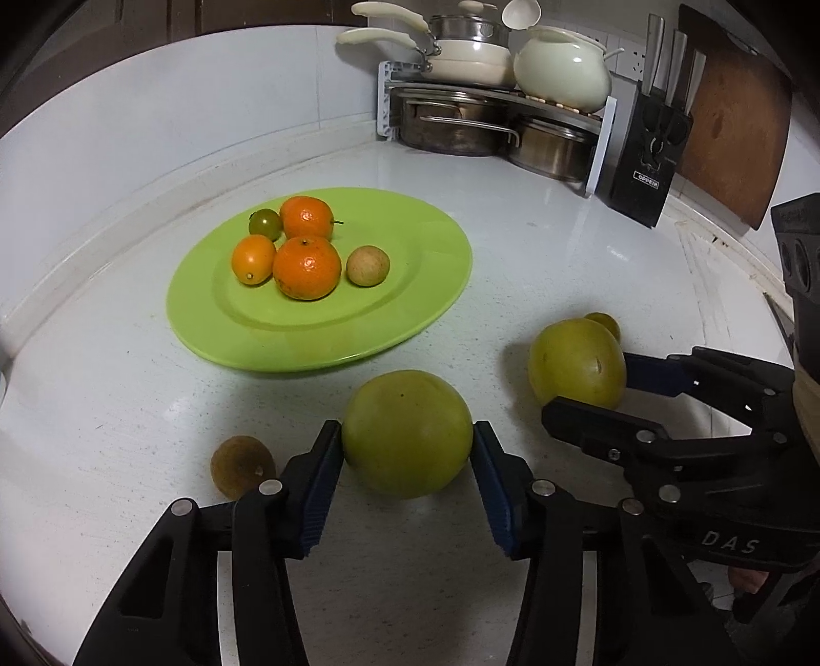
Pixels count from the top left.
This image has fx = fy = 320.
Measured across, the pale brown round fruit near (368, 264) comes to 3 cm.
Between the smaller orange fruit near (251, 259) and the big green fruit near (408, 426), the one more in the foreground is the big green fruit.
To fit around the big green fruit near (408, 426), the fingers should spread 4 cm.
